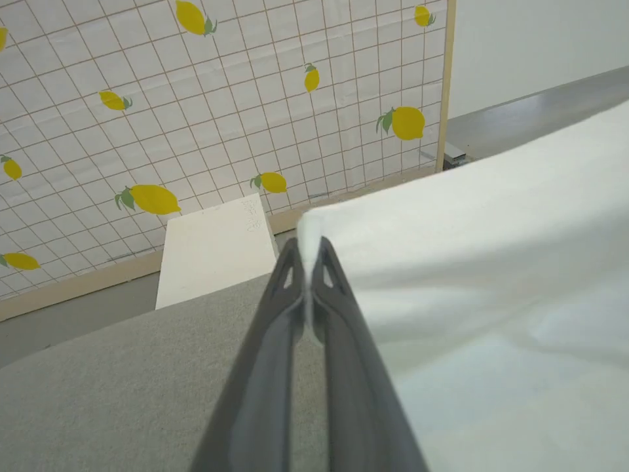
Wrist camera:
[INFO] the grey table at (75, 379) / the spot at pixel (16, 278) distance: 28.9 inches
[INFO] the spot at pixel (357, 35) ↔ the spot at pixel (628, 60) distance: 42.0 inches
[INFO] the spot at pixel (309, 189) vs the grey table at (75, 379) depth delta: 22.4 inches
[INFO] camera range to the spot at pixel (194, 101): 23.4 inches
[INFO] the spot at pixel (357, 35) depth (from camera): 23.8 inches
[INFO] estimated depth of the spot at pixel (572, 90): 41.7 inches
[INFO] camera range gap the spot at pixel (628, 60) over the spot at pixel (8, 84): 21.8 inches
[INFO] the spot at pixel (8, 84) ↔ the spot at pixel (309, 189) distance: 24.1 inches
